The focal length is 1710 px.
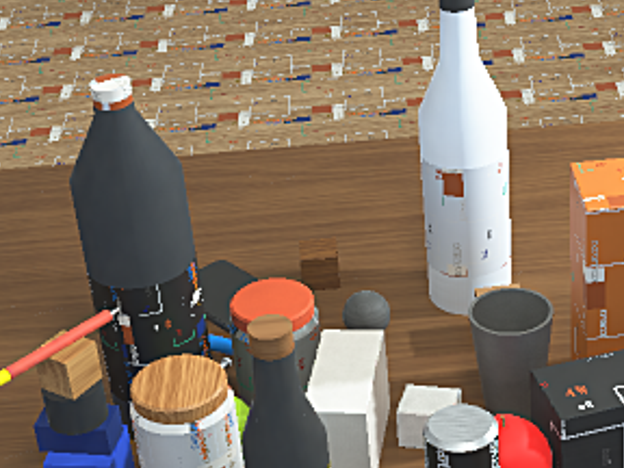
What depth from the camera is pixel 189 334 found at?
1383 mm

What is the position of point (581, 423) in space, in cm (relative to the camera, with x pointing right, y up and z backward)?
(20.3, -14.3, -128.0)

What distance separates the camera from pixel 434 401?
1.375 metres

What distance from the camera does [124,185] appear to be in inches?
51.24

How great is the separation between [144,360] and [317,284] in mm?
267

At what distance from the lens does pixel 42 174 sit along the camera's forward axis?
1.848m

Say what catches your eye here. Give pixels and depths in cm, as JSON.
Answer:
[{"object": "cube", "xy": [70, 369], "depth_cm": 128.5}, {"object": "box", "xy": [620, 254], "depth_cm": 133.1}]

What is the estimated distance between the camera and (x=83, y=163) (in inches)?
51.79

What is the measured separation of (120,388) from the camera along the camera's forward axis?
1406 mm

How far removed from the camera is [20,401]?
1.493 metres

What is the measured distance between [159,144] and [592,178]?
34.0 cm

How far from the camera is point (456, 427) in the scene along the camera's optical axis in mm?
1186

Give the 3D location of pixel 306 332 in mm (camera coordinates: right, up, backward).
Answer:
(-4, -81, -1400)
